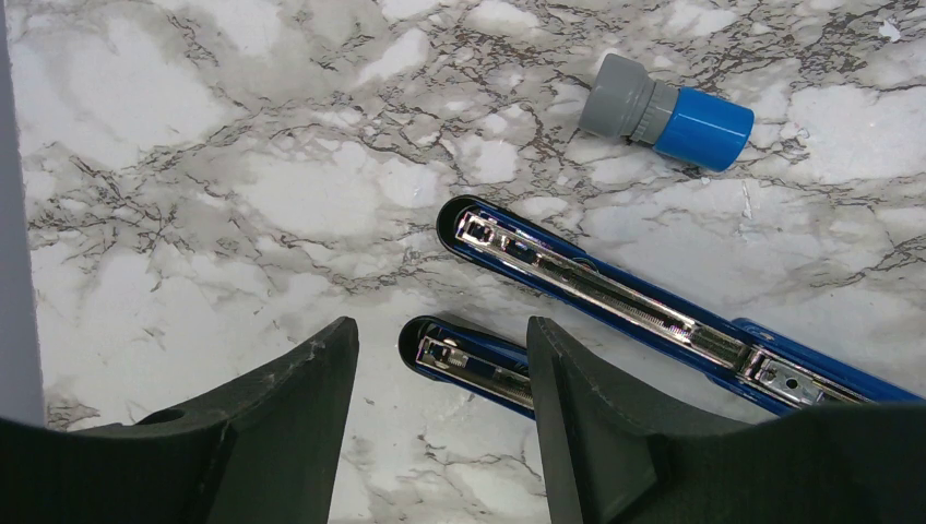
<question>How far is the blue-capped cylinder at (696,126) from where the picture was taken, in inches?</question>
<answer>7.4</answer>
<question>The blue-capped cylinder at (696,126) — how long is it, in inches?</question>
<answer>2.5</answer>
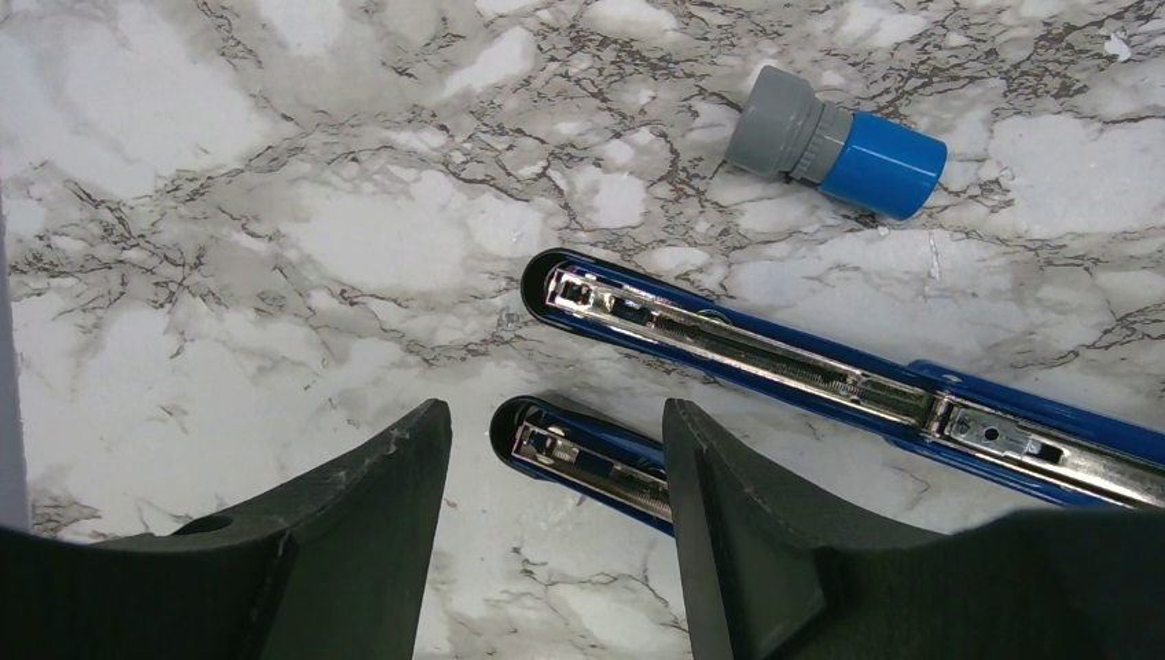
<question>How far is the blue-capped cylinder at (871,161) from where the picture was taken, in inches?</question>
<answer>7.3</answer>
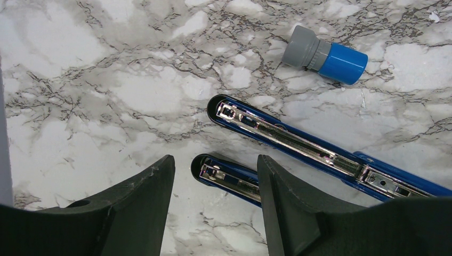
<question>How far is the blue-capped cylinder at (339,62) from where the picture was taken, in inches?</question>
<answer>7.3</answer>
